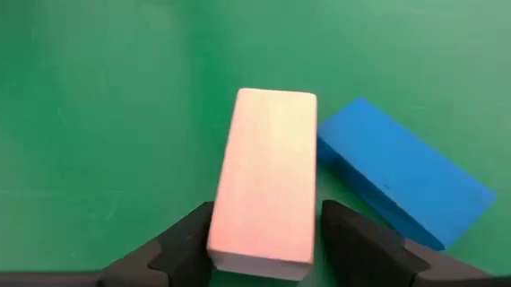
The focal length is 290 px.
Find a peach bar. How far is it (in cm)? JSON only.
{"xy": [267, 170], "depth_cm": 8.9}
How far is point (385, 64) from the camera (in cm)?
15.0
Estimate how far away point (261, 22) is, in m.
0.172
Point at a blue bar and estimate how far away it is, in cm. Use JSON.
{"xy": [400, 180], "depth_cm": 10.0}
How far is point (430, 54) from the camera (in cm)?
15.2
